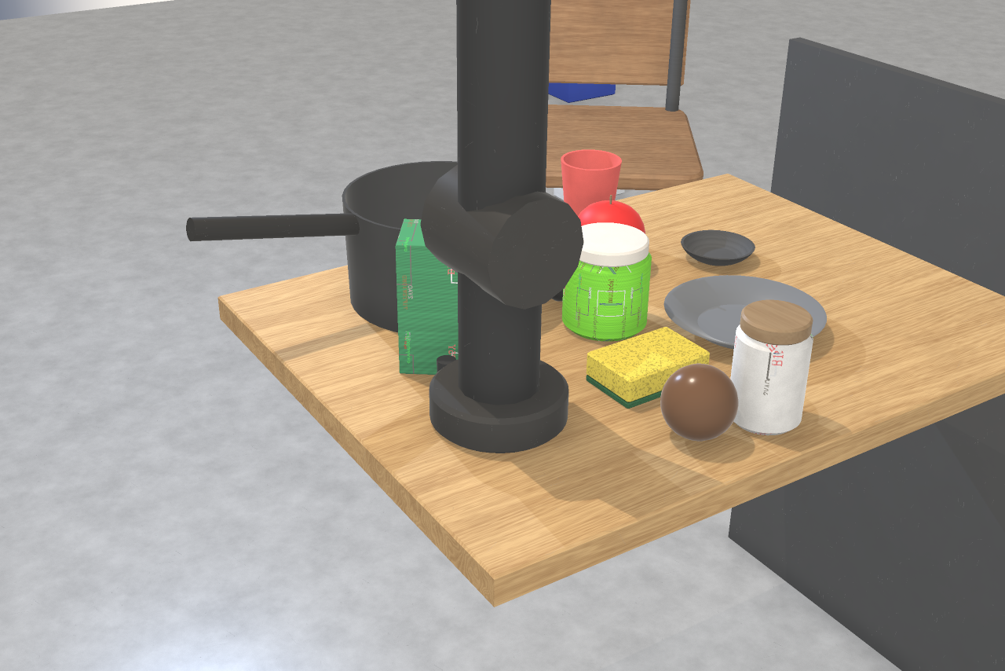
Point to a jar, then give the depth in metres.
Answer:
(609,284), 1.182 metres

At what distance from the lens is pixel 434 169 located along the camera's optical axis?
4.404 feet

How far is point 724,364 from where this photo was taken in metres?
1.18

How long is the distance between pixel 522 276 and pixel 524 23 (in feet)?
0.65

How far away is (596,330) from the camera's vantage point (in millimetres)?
1207

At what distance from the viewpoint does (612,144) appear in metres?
2.35

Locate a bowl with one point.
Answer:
(718, 247)

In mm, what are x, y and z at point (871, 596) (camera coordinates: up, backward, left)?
(-377, -1758, -533)

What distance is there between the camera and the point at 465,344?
102.9 cm

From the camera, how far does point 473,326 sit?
1.01m

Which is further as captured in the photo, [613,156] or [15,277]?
[15,277]

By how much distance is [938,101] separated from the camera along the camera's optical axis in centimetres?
144.9

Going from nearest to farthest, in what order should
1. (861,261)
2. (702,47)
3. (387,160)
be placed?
(861,261), (387,160), (702,47)

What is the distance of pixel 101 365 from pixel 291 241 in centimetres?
70.5

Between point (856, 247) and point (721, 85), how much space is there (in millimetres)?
3018

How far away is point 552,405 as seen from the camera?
3.417 feet

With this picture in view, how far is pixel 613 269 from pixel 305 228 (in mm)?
300

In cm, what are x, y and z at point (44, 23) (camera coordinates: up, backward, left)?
(127.5, -498.4, 187.6)

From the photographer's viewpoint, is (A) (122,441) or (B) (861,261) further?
(A) (122,441)
